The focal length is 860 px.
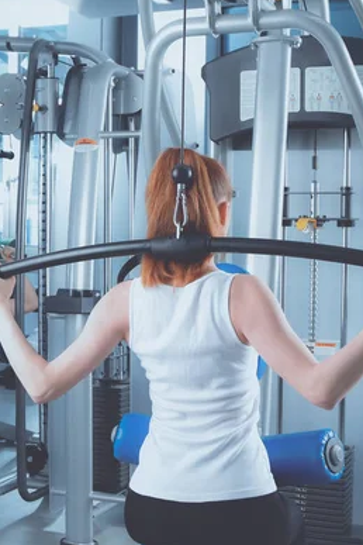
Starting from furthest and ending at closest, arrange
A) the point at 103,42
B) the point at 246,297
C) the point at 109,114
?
the point at 103,42 → the point at 109,114 → the point at 246,297

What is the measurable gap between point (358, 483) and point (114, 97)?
1.92 metres

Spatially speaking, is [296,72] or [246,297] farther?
[296,72]

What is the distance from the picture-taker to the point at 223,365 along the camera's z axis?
159 centimetres

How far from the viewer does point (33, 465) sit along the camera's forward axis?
3.69 metres

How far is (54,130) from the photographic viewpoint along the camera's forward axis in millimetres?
3498

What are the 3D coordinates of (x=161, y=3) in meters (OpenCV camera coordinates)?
(-0.15, -2.03, 6.47)

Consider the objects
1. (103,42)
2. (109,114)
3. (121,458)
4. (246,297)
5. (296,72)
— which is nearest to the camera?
(246,297)

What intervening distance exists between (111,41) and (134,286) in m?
5.60

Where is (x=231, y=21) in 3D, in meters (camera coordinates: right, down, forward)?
(0.12, -0.59, 2.00)

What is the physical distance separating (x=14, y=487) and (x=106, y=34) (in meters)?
4.27

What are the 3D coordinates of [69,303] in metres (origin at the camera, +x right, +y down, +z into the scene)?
(-0.42, 0.12, 3.20)

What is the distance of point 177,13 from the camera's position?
6594mm

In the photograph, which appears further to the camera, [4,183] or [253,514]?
[4,183]

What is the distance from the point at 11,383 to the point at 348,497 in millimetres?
4201

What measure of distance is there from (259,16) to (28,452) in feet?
7.64

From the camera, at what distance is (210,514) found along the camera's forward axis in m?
1.64

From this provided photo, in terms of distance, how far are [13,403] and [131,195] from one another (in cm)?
255

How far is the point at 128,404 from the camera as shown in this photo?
12.6 feet

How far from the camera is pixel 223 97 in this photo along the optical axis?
122 inches

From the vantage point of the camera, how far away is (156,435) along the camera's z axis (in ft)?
5.57

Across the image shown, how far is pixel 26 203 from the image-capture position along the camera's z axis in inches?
123
